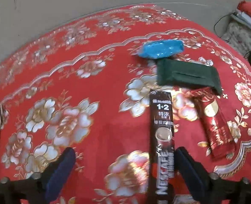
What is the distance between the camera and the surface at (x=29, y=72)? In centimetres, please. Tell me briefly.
The camera sees the surface at (x=29, y=72) at a depth of 23.4 centimetres.
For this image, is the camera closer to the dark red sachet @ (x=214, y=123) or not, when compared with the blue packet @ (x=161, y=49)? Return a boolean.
True
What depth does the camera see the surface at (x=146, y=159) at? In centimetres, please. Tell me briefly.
Seen from the camera, the surface at (x=146, y=159) lies at a depth of 11.3 centimetres.
